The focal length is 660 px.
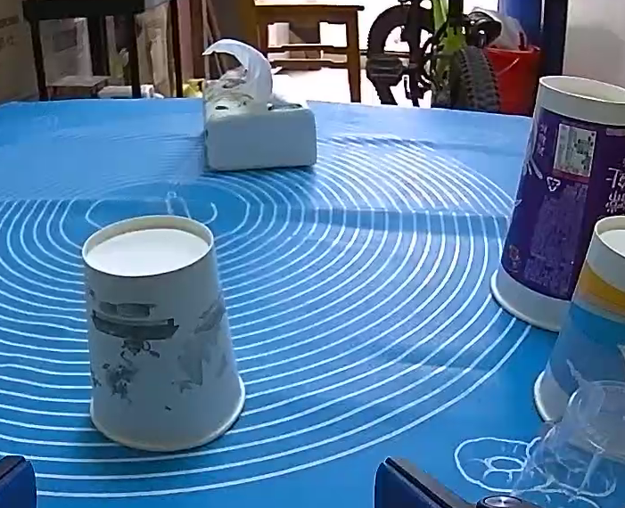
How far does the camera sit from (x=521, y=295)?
0.348m

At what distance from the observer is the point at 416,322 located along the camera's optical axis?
0.344 metres

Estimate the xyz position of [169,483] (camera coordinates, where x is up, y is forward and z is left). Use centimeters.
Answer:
(-8.7, 23.8, 5.3)

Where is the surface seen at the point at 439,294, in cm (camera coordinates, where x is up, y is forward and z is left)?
(-2.2, 37.0, -7.2)

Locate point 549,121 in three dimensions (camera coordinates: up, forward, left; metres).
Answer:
(0.067, 0.315, -0.119)

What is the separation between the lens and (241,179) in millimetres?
526

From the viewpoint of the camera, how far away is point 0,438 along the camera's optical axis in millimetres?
254

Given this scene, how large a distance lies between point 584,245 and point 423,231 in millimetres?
139

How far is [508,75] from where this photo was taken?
2.007 meters

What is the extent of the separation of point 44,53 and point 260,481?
951 mm

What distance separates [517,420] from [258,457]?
0.114 metres

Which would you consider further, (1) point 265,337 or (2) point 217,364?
(1) point 265,337

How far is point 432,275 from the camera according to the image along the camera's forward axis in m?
0.390

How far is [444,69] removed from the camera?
1113mm

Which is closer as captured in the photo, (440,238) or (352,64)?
(440,238)

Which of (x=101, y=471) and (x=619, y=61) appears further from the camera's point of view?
(x=619, y=61)

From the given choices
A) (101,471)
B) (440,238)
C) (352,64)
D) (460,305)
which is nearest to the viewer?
(101,471)

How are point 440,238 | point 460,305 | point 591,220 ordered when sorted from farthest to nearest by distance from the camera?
point 440,238 > point 460,305 > point 591,220

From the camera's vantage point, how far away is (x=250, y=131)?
529 millimetres

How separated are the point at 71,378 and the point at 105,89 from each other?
84.9 centimetres

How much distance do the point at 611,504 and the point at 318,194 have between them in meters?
0.343

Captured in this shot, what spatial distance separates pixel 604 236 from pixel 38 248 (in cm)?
34.2

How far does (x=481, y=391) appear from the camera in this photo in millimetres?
293
